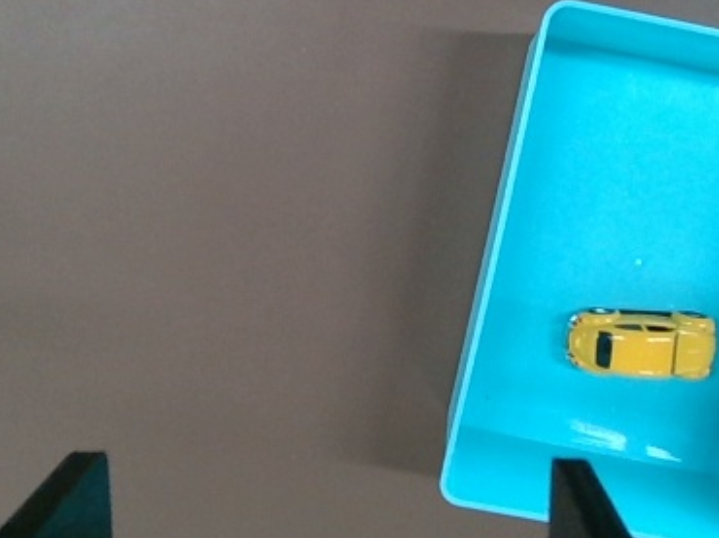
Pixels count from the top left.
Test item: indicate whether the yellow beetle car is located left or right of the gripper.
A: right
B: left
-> A: right
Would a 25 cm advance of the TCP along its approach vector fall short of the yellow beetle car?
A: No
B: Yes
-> B: Yes
